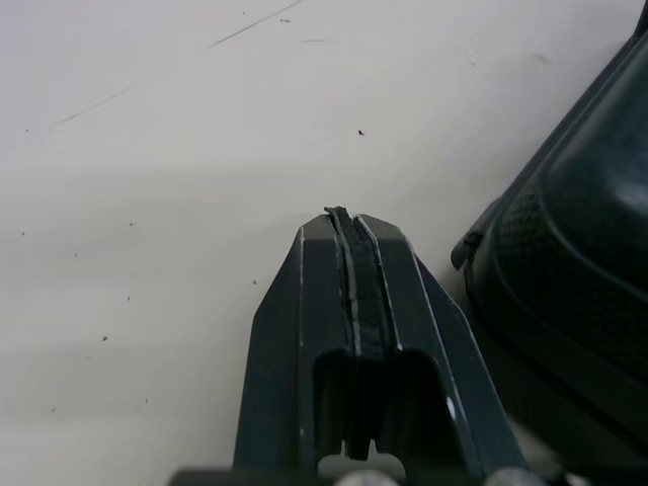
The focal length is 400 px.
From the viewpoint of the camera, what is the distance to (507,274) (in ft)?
0.256

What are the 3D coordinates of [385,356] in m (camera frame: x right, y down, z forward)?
(0.009, 0.016, 0.057)

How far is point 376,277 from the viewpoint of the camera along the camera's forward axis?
6.6 centimetres

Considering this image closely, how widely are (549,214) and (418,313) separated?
34 millimetres

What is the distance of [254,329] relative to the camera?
0.202 ft

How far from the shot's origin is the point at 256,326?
0.062 meters

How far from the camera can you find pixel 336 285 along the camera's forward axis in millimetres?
64

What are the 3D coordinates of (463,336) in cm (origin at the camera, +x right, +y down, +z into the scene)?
(2.1, 1.4, 6.1)

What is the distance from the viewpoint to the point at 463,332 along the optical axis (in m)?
0.061

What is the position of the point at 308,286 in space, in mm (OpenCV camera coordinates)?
(-3, 7, 63)

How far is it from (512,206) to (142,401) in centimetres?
9.7

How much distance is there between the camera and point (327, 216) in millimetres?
88

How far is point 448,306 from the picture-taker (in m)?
0.064

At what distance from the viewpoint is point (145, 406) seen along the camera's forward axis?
0.312 feet

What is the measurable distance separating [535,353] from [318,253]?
0.048 m
